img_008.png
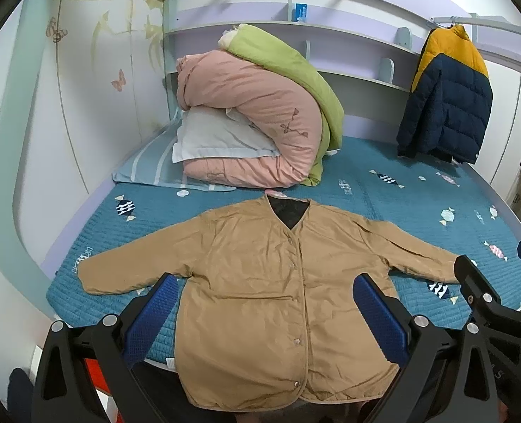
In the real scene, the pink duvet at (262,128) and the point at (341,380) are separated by seventy centimetres, point to point.
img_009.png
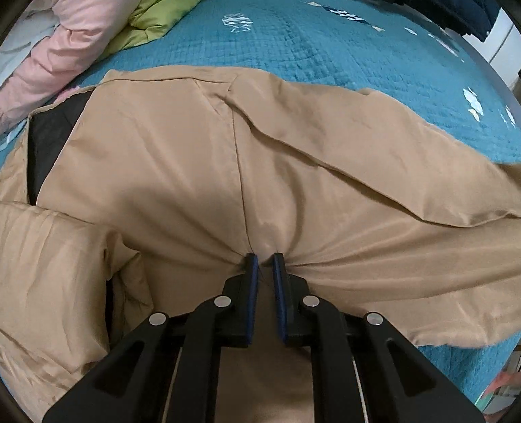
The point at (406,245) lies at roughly eleven centimetres from the camera.
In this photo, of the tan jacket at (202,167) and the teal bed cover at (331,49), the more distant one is the teal bed cover.
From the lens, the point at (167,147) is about eleven centimetres away.
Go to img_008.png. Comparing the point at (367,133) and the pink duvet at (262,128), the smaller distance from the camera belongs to the pink duvet at (262,128).
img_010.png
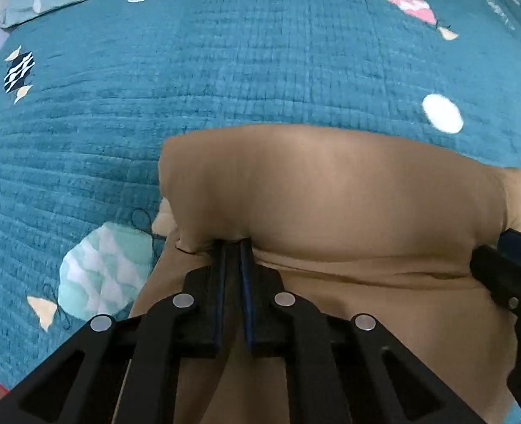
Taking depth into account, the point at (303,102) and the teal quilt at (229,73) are six centimetres apart.
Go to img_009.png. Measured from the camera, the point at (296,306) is eight centimetres away.
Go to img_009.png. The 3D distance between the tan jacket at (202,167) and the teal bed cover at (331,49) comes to twenty-two centimetres.
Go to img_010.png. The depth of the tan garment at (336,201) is ten centimetres.
